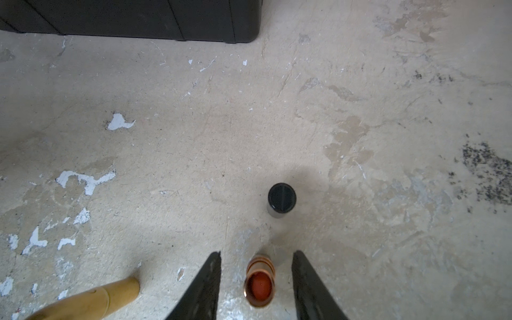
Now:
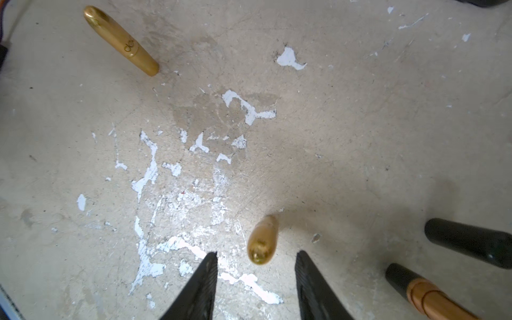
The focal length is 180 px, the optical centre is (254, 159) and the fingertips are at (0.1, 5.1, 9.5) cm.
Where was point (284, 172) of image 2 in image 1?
[134, 223]
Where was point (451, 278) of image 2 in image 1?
[301, 240]
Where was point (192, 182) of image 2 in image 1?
[29, 290]
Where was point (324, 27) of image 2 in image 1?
[143, 88]
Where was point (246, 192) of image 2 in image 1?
[97, 266]
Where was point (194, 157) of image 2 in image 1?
[29, 259]
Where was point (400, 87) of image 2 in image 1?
[214, 109]
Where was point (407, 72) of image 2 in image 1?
[215, 97]
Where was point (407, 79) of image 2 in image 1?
[216, 102]
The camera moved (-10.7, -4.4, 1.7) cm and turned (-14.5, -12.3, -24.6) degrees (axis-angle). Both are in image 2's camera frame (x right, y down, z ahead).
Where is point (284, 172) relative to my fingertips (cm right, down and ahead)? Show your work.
Same point in image 1: (134, 223)
Lens distortion: small
With the camera's turn undone = (134, 223) rotated by (14.5, 12.3, 24.6) degrees = (180, 132)
Shift in x = 180 - 284 = -104 px
Pixels from centre = 180 - 254 = -74 px
Depth = (focal length * move right - pixels from centre * move ahead) / shift = (180 * (-10.7) - (-74) * 1.7) / (-104) = (-1926 - (-125.8)) / (-104) = -1800.2 / (-104) = 17.3 cm
Right of the camera ≈ 2.8 cm
Down from the camera ≈ 1.1 cm
From the fingertips = (right, down, depth) - fingertips = (2.8, 1.1, 17.3) - (0.1, 5.1, 9.5) = (2.7, -4.0, 7.8) cm
Between the fingers? no
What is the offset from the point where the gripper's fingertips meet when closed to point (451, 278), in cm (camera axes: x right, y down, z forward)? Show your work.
Same point in image 1: (301, 240)
Lens distortion: small
With the camera's turn undone = (301, 240) rotated by (14.5, 12.3, 24.6) degrees = (309, 213)
Shift in x = 309 - 451 = -142 px
Pixels from centre = 309 - 254 = 55 px
Depth = (focal length * move right - pixels from centre * move ahead) / shift = (180 * (-10.7) - 55 * 1.7) / (-142) = (-1926 - 93.5) / (-142) = -2019.5 / (-142) = 14.2 cm
Right of the camera ≈ 15.7 cm
Down from the camera ≈ 8.8 cm
From the fingertips = (right, down, depth) - fingertips = (15.7, 8.8, 14.2) - (0.1, 5.1, 9.5) = (15.6, 3.7, 4.7) cm
Between the fingers? no
